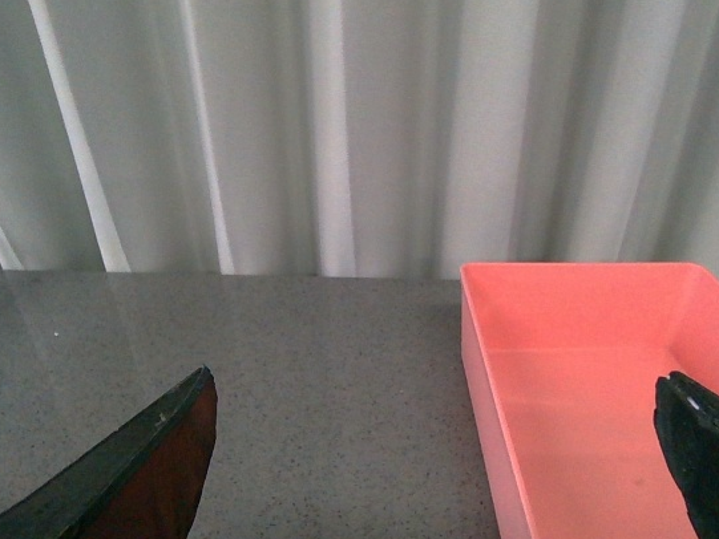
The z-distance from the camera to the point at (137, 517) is 3.0 in.
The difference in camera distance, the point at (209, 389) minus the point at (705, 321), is -15.7 in.
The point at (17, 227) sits 27.9 in from the camera.
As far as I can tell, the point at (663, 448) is 3.8 in from the camera.
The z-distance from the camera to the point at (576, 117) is 23.7 in.
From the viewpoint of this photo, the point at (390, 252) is 27.4 in away.
